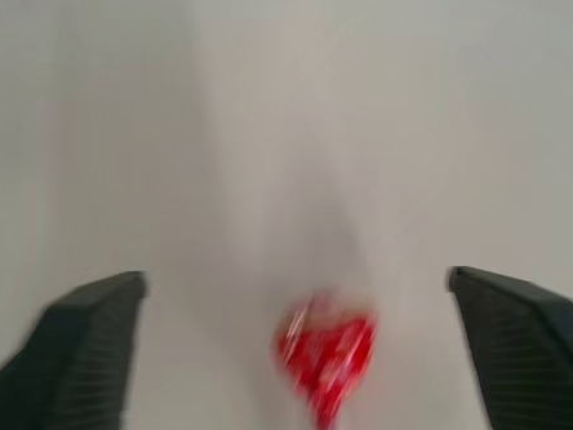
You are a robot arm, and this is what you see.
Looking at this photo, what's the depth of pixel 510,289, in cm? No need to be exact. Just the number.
8
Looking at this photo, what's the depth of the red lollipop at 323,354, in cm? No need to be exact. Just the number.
12
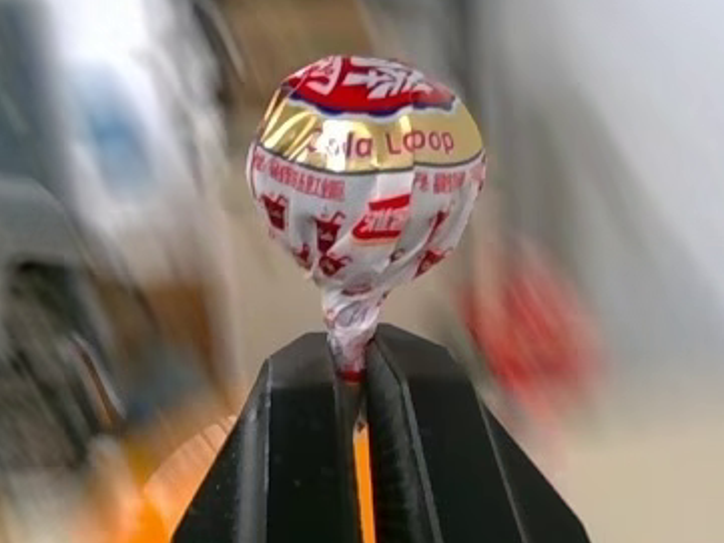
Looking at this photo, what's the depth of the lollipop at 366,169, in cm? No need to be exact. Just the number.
9
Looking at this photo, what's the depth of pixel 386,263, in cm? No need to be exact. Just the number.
9
